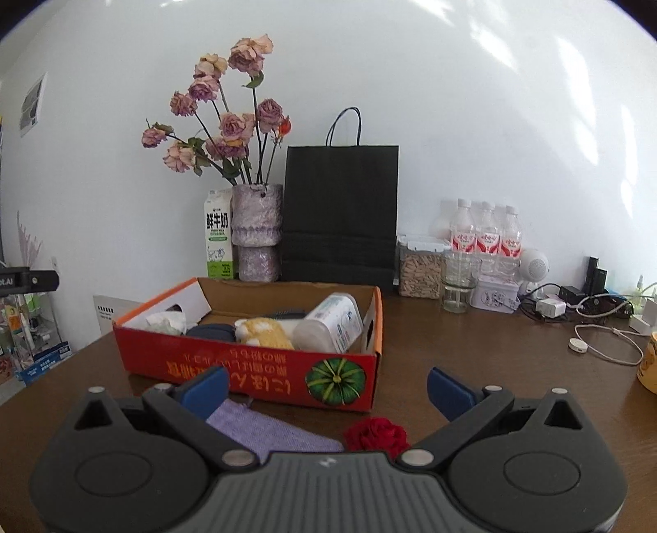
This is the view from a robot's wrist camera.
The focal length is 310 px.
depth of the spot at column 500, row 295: 0.580 metres.
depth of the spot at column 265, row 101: 0.532 metres.
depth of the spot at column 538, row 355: 0.407 metres.
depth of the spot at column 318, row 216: 0.659 metres.
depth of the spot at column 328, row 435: 0.276 metres.
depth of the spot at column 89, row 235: 0.989 metres.
